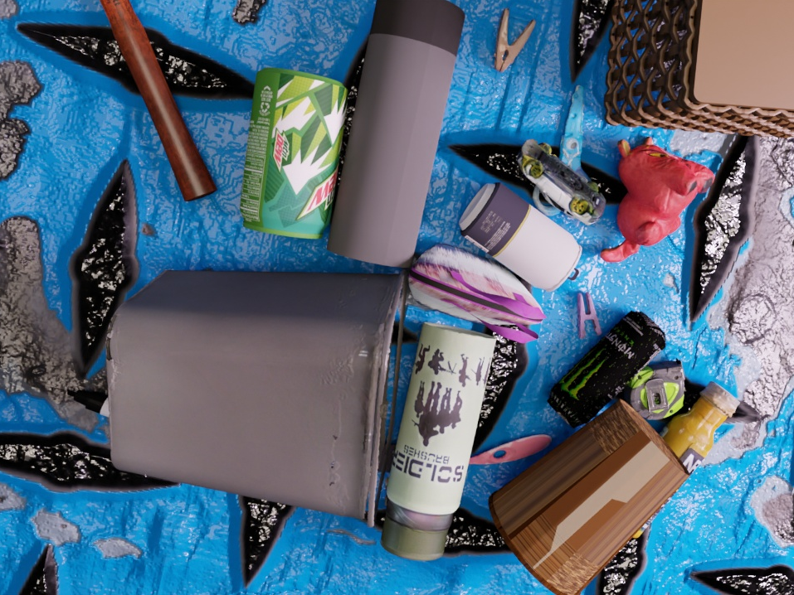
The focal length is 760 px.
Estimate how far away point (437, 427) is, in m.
0.72
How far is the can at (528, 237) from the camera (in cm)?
75.9
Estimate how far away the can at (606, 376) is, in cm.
80.0
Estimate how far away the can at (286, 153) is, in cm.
70.3
